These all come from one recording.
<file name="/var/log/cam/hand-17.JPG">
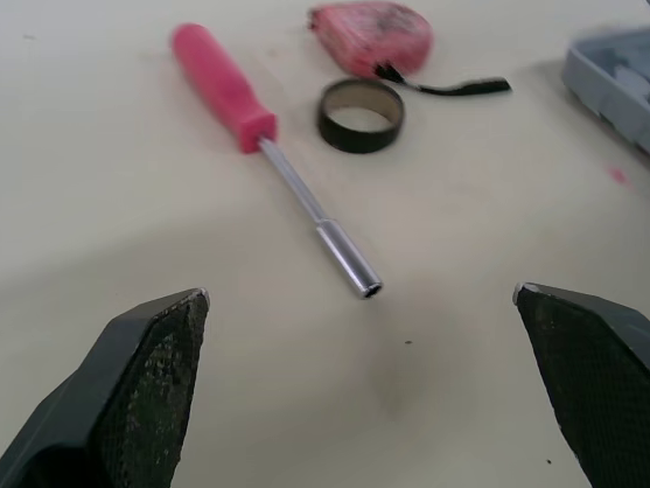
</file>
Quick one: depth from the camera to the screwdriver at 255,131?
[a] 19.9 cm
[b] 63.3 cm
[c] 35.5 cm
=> a
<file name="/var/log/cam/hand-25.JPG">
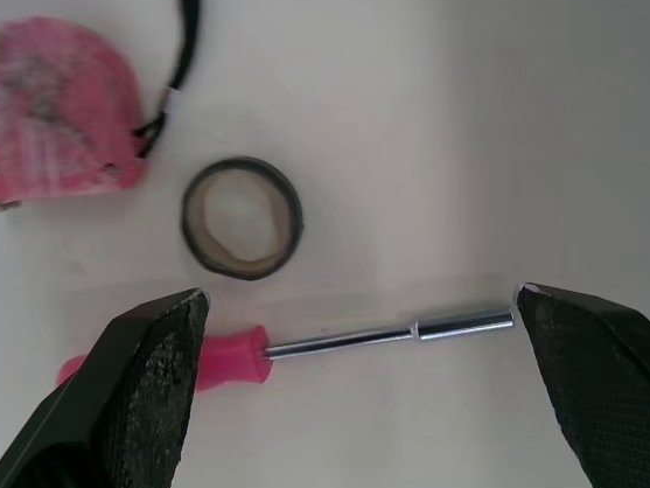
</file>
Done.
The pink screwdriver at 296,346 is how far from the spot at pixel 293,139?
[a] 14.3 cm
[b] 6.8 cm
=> b
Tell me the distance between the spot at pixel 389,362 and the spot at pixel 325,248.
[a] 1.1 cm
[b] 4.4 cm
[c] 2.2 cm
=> b
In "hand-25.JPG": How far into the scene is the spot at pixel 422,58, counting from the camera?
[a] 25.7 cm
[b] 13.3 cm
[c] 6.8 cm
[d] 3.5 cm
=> b
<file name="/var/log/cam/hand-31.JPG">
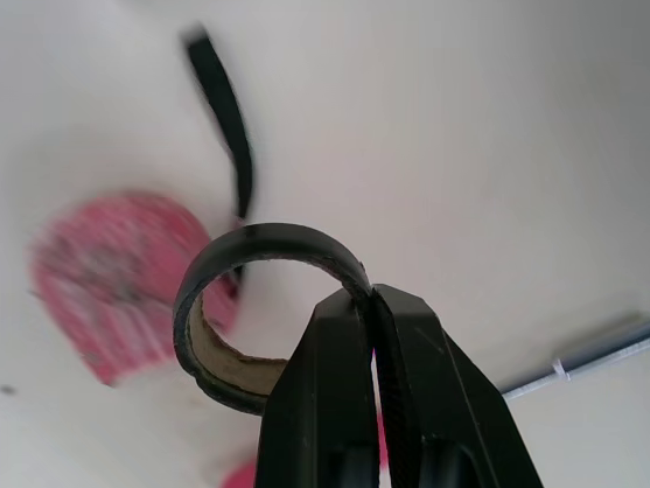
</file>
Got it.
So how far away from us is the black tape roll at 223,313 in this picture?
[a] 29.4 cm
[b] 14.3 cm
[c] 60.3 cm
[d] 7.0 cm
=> b
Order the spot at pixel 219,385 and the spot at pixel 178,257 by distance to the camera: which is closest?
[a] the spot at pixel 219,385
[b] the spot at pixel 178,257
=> a
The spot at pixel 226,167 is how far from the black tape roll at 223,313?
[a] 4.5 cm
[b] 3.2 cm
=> a
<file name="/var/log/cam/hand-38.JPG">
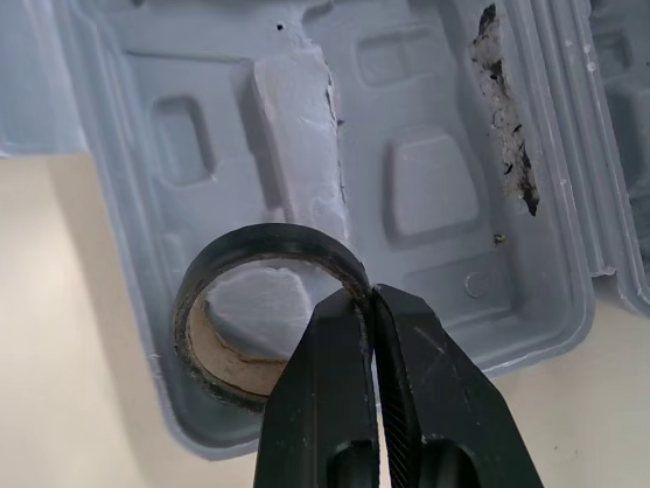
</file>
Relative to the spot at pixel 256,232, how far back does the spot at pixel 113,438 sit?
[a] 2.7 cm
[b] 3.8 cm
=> b
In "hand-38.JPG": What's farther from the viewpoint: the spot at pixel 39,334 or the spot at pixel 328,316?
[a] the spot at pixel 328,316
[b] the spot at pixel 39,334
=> b
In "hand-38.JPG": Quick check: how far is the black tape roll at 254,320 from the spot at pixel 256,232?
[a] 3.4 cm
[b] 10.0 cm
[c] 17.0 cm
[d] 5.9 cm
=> a
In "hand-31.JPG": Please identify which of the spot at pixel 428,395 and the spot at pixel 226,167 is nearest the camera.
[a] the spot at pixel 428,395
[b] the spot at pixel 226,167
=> a
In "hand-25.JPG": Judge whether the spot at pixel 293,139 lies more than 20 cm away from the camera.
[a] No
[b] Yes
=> a
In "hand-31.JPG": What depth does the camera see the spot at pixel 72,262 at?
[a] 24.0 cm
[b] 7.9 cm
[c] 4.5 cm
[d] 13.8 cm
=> d
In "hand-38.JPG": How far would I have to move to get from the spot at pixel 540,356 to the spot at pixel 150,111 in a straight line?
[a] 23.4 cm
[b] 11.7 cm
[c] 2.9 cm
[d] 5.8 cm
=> b
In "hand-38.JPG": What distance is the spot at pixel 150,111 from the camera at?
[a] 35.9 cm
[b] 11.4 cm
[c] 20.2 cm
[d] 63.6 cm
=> b
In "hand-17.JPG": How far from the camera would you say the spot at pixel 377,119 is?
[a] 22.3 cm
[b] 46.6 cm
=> a
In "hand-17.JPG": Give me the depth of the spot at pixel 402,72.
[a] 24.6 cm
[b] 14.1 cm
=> a
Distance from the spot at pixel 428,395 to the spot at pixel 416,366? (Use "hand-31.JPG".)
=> 0.5 cm
